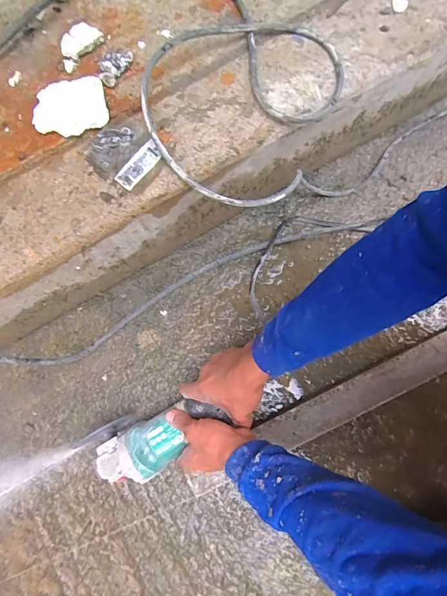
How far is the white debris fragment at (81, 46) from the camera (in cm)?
46.2
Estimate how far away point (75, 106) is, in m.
0.428
